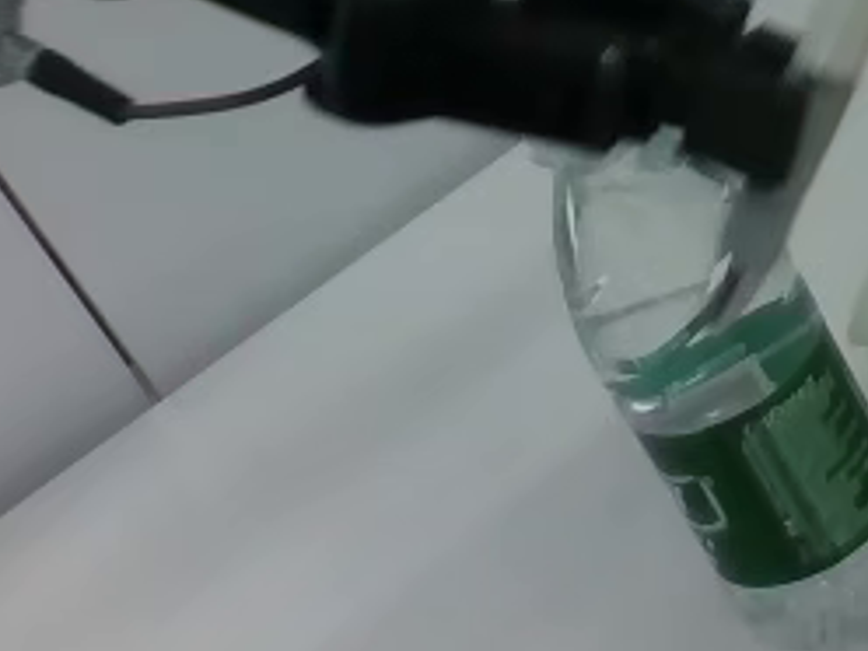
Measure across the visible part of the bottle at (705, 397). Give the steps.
Real span ≈ 5.6 cm
Opposite edges: (639, 437), (823, 328)
Apparent span = √((823 - 639)² + (437 - 328)²) = 214 px
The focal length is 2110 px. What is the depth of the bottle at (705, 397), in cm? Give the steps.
Distance = focal length · real span / apparent span = 2110 · 5.6 / 214 = 55.2 cm
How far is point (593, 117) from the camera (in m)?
0.412
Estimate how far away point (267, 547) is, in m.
0.775
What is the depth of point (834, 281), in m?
0.746
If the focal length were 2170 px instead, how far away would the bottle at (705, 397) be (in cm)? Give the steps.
Distance = focal length · real span / apparent span = 2170 · 5.6 / 214 = 56.8 cm
